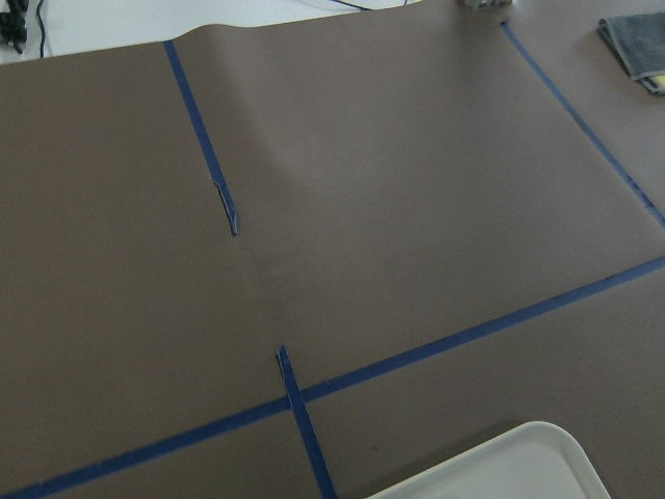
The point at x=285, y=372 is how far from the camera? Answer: 32.8cm
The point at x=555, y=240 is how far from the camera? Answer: 39.7cm
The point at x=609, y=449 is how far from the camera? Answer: 32.9cm
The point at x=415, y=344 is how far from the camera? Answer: 34.5cm
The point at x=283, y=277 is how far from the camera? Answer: 35.7cm
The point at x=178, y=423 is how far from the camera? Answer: 30.9cm
